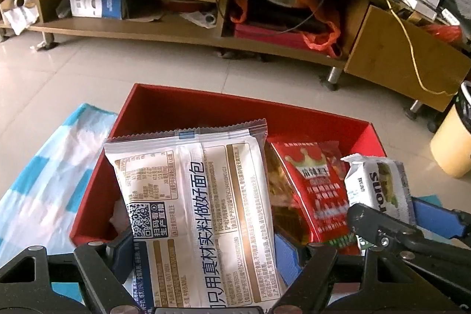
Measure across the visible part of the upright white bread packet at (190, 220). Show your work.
Physical size: about 7.1 cm
Edge pixels: (131, 227), (271, 211)
Apparent size = sqrt((271 - 131)^2 + (227 - 211)^2) = 141 px
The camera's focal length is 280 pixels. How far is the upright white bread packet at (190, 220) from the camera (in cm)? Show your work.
Distance = focal length * physical size / apparent size = 280 * 7.1 / 141 = 14.1 cm
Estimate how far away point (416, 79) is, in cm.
65.6
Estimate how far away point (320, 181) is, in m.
0.234
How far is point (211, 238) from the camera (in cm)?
13.5
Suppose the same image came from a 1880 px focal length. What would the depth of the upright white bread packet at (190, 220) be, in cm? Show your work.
Distance = focal length * physical size / apparent size = 1880 * 7.1 / 141 = 94.7 cm
